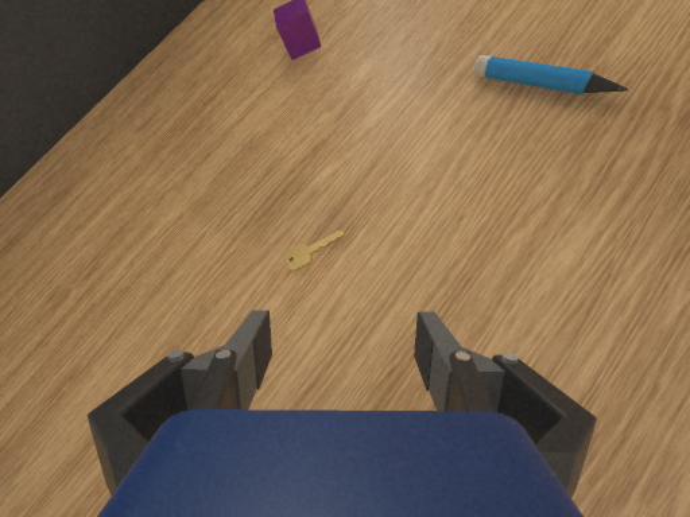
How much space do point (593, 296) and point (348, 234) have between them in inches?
6.15

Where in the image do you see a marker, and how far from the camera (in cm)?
[543, 76], 23.1 cm

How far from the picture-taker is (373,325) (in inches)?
8.19

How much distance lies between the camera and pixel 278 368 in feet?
0.71

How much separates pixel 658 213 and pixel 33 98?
0.71 meters

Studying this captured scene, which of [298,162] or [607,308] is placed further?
[298,162]

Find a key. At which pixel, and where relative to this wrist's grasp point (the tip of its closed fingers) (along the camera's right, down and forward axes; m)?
(306, 252), offset (-0.029, -0.038, 0.103)

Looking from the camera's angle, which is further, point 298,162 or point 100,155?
point 100,155

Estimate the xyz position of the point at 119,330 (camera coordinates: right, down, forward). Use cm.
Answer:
(-19.6, 6.3, 27.5)

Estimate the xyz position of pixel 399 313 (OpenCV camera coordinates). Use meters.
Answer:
(0.036, 0.036, 0.206)

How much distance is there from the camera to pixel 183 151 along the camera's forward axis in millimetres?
352

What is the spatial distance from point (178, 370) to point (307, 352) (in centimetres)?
12.4

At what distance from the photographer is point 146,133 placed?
1.286 feet

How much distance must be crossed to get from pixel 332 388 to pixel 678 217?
224 millimetres

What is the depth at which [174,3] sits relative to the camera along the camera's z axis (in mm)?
510

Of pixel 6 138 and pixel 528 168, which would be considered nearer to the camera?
pixel 528 168

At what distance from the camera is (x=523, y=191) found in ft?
0.70

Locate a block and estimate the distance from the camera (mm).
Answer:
(297, 28), 332 mm

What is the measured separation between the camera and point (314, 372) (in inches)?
8.18

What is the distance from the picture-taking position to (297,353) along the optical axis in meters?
0.22
